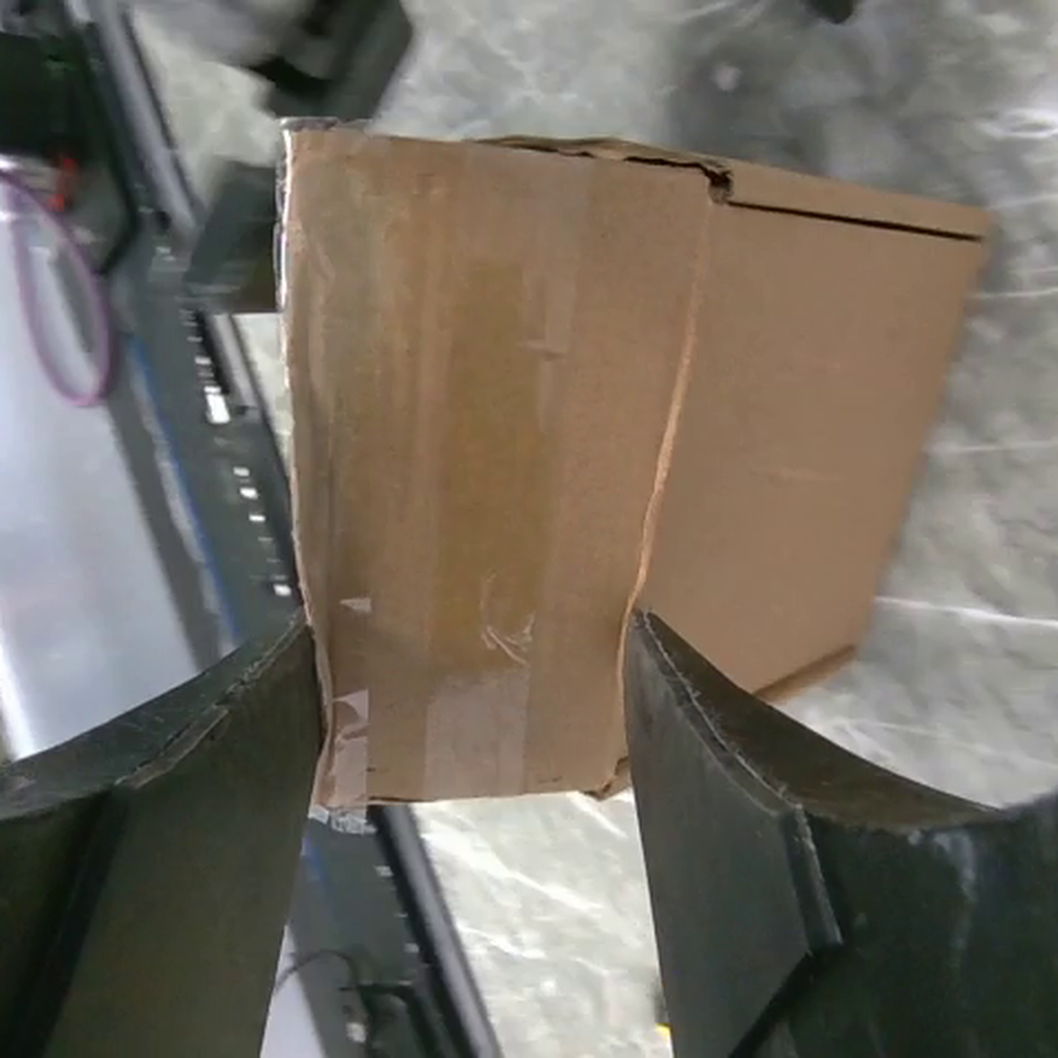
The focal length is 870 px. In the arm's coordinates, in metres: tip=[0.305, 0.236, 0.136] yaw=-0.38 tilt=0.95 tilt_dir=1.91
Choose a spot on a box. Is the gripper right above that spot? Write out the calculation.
Box: pixel (607, 375)
Going straight down, the gripper lands at: (472, 631)
Error right in the picture ≈ 0.022 m
Error up in the picture ≈ 0.043 m
Picture right, in the arm's axes = (cos(yaw), sin(yaw)) = (cos(-0.38), sin(-0.38)) = (0.929, -0.371)
Picture up, in the arm's axes = (-sin(yaw), cos(yaw)) = (0.371, 0.929)
Move = error right × picture right + error up × picture up = 0.022 × (0.929, -0.371) + 0.043 × (0.371, 0.929) = (0.036, 0.032) m
Target = tip + move = (0.305, 0.236) + (0.036, 0.032) = (0.341, 0.268) m
Distance to move = √(0.036² + 0.032²) = 0.048 m
Lined up (within 0.02 m)? 0.048 ≥ 0.02, so no
